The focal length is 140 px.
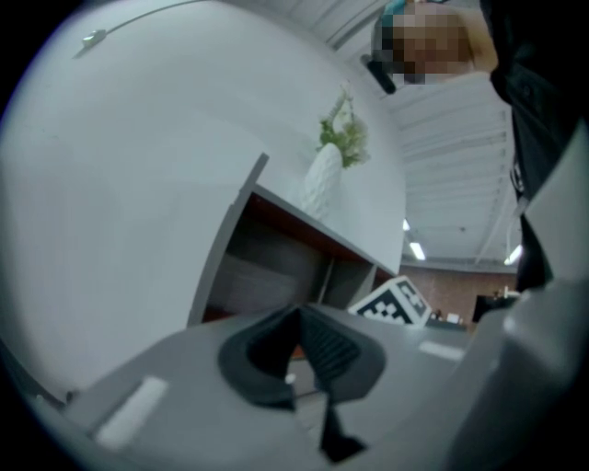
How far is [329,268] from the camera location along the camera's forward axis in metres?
0.40

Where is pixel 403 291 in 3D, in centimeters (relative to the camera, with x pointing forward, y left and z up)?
(13.4, -12.8, -6.6)

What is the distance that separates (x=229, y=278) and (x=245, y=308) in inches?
3.02

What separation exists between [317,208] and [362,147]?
22.1 centimetres

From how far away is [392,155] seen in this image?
31.19 inches

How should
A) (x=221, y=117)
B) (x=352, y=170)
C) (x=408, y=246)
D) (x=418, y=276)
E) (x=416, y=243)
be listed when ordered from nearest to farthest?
(x=221, y=117) < (x=352, y=170) < (x=416, y=243) < (x=408, y=246) < (x=418, y=276)

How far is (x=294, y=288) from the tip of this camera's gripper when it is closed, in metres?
0.24

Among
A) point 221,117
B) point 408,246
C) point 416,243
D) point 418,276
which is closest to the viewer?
point 221,117

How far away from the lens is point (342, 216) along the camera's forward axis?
1.429 ft

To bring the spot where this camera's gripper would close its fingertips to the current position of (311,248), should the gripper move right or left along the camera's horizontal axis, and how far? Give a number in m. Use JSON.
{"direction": "right", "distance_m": 0.034}

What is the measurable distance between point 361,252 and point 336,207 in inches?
7.72

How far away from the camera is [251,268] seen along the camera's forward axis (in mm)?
281

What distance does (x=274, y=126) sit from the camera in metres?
0.31

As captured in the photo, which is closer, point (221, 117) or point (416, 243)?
point (221, 117)

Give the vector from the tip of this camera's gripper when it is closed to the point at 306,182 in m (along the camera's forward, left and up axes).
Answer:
(0.132, -0.012, 0.150)

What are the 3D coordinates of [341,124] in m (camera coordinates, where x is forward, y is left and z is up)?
(0.279, -0.113, 0.274)

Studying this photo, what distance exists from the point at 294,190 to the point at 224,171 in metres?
0.17

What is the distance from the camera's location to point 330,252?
1.113 feet

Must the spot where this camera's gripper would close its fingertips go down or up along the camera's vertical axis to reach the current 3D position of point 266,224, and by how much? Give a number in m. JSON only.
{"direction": "up", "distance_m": 0.078}

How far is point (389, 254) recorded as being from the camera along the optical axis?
0.66 meters

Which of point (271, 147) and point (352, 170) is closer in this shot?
point (271, 147)

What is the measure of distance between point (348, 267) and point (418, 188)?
241.7cm

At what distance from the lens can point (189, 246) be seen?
0.22m

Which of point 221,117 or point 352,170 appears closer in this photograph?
point 221,117

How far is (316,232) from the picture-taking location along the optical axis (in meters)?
0.22

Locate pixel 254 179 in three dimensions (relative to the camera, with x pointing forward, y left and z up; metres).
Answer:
(0.153, 0.049, 0.066)

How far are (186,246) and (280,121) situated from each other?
1.270ft
